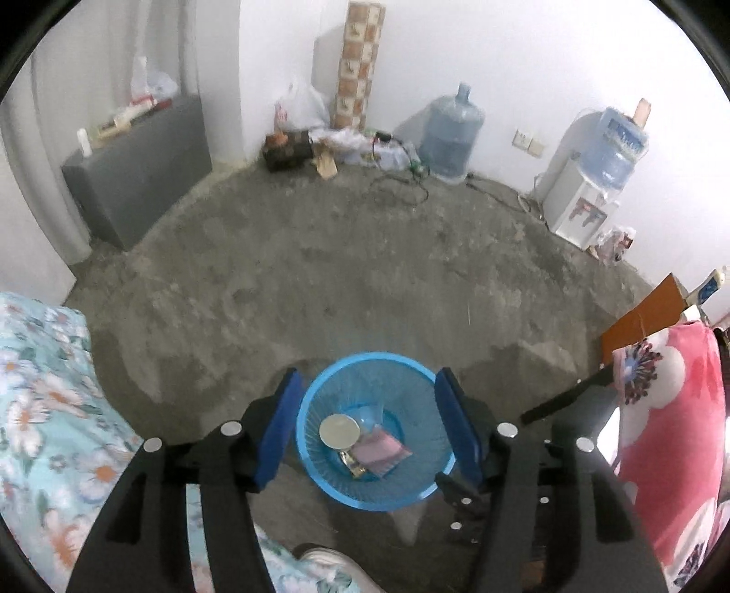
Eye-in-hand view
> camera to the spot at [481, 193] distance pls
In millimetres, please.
1130 mm
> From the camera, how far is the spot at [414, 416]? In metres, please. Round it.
0.48 m
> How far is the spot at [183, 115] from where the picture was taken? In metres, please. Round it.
0.67 m
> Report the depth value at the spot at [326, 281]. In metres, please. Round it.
0.73 m
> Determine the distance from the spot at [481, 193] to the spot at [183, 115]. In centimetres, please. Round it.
128 cm
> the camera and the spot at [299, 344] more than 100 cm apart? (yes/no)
no
